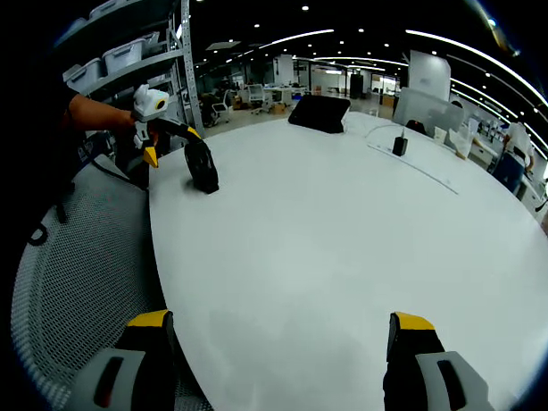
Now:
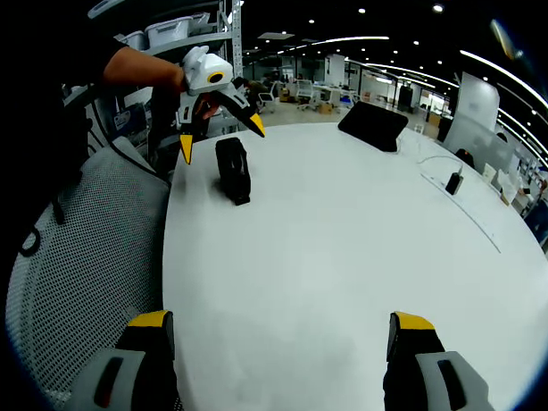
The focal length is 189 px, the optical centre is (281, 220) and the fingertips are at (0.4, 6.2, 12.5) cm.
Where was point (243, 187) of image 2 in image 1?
[211, 178]
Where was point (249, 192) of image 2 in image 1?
[217, 181]
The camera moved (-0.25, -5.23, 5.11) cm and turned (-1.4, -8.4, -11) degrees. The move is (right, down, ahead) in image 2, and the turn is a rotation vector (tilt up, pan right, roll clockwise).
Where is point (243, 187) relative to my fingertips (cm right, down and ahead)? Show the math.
Same point in image 1: (211, 178)
Lens distortion: too large to triangulate
Estimated depth ~ 28.6 cm
Right of the camera ~ -6.0 cm
Down from the camera ~ -5.2 cm
Offset = (right, down, depth) - fingertips = (-6.0, -5.2, 28.6) - (0.4, 6.2, 12.5) = (-6.4, -11.4, 16.1) cm
Is that point where the fingertips would close? no
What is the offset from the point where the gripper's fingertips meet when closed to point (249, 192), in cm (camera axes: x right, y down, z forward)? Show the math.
Same point in image 1: (217, 181)
Lens distortion: too large to triangulate
Estimated depth ~ 29.2 cm
Right of the camera ~ -5.1 cm
Down from the camera ~ -4.5 cm
Offset = (right, down, depth) - fingertips = (-5.1, -4.5, 29.2) - (0.4, 6.2, 12.5) = (-5.5, -10.7, 16.7) cm
Is that point where the fingertips would close? no
